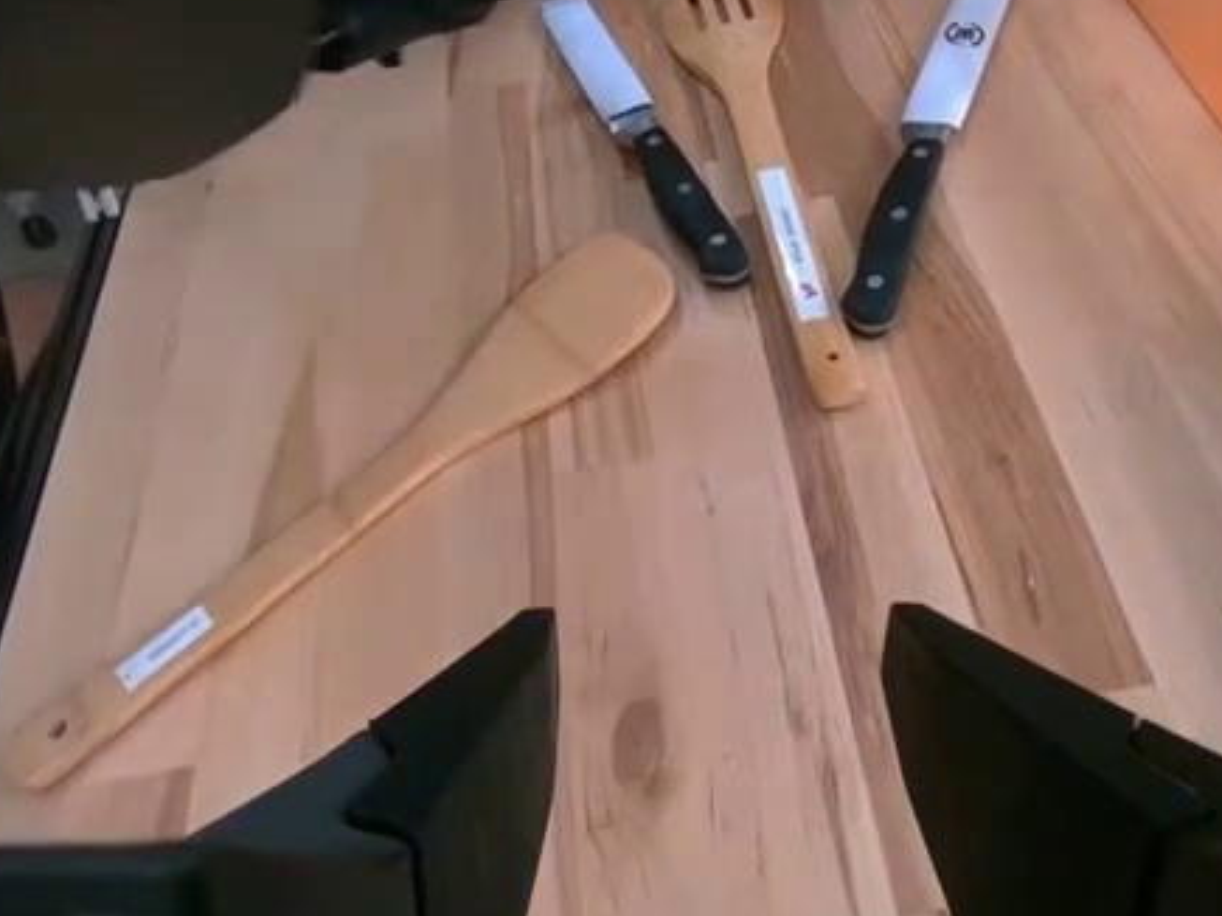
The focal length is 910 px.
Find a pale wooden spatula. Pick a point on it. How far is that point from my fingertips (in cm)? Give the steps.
Where the fingertips would meet: pixel (741, 636), depth ≈ 10.9 cm
Pale wooden spatula: pixel (580, 318), depth ≈ 37.9 cm
Ahead = object depth - fingertip depth = 37.9 - 10.9 = 27.0 cm
Right of the fingertips ≈ -4.1 cm
Down from the fingertips ≈ -8.6 cm
Total distance = sqrt(ahead^2 + right^2 + down^2) = sqrt(27.0^2 + (-4.1)^2 + (-8.6)^2) = 28.6 cm
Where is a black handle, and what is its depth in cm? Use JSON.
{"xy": [891, 231], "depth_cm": 35.7}
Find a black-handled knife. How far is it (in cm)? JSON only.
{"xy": [698, 220], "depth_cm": 38.3}
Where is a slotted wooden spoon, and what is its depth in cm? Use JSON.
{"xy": [734, 37], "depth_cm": 45.3}
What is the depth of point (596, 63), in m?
0.465
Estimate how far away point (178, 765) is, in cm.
31.4
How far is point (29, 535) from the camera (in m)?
0.385
